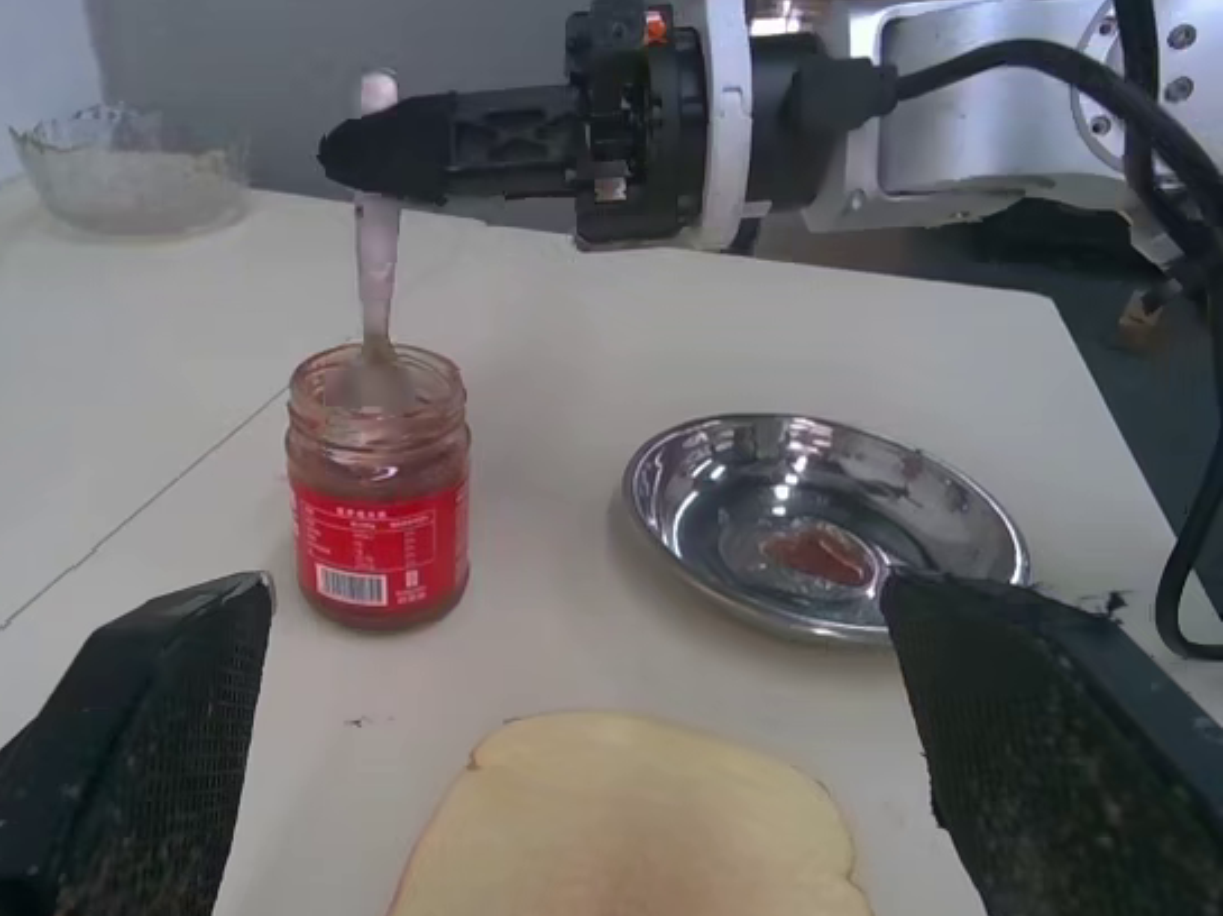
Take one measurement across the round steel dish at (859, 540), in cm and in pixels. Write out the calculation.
Physical size ≈ 13.4 cm
Opposite edges: (624, 488), (1025, 577)
Size in pixels = √((1025 - 624)² + (577 - 488)²) = 411 px
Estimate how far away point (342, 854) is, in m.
0.22
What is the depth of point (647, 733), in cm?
24.0
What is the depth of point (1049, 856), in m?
0.07
